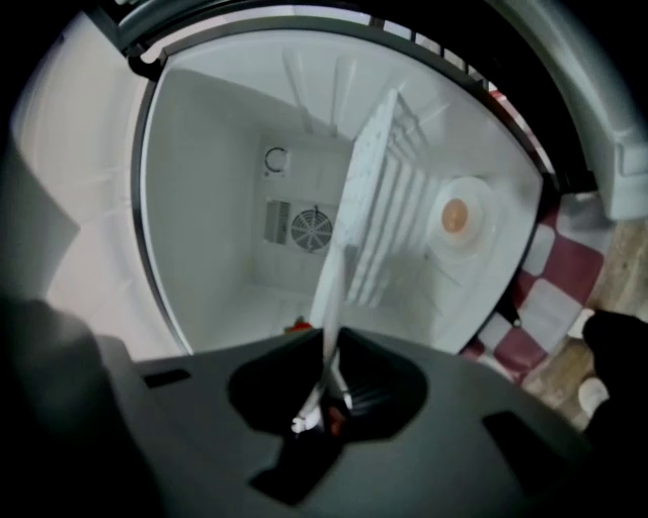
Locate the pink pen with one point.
No pink pen visible
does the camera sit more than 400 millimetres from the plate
No
